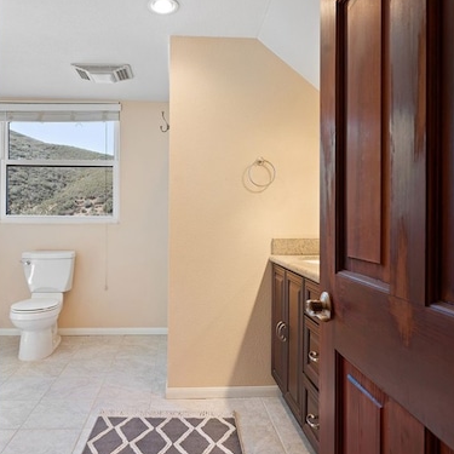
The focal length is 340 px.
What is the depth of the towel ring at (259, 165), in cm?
225.2
